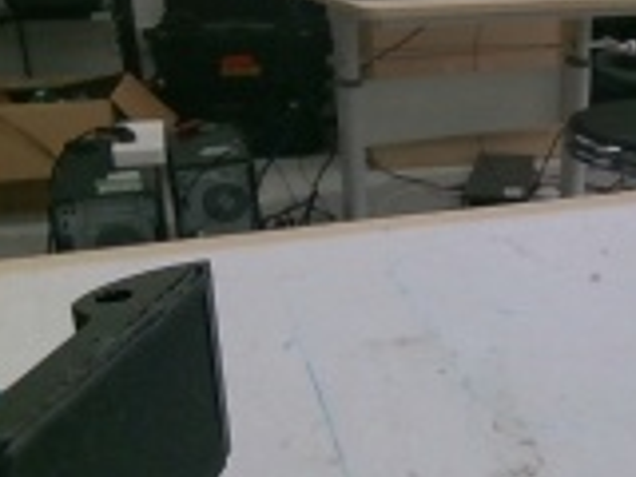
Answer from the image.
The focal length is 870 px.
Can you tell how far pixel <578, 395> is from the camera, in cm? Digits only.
30.8
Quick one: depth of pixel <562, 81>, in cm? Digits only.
202.9
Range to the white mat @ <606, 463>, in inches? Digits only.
10.5
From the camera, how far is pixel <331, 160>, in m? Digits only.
2.778
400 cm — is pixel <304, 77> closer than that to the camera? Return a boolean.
True
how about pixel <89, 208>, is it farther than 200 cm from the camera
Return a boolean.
False
